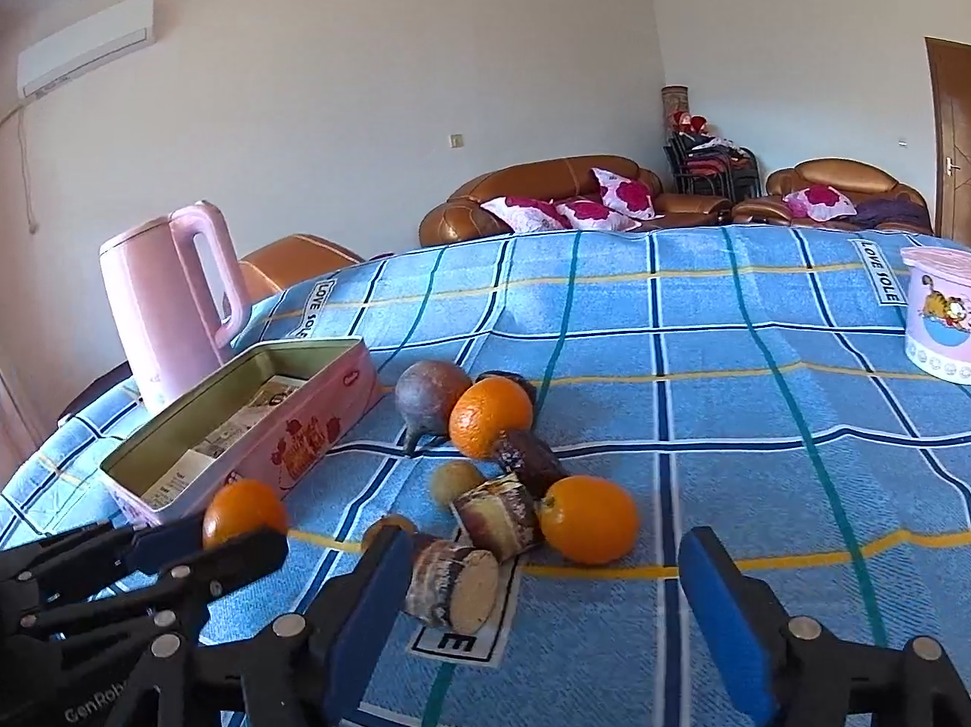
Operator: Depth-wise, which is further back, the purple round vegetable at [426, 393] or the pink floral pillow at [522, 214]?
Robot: the pink floral pillow
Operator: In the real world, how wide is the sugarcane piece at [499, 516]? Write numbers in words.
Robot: twenty-nine millimetres
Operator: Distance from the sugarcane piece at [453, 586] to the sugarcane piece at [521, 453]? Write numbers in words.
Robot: seventy-five millimetres
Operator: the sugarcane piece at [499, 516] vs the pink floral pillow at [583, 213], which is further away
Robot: the pink floral pillow
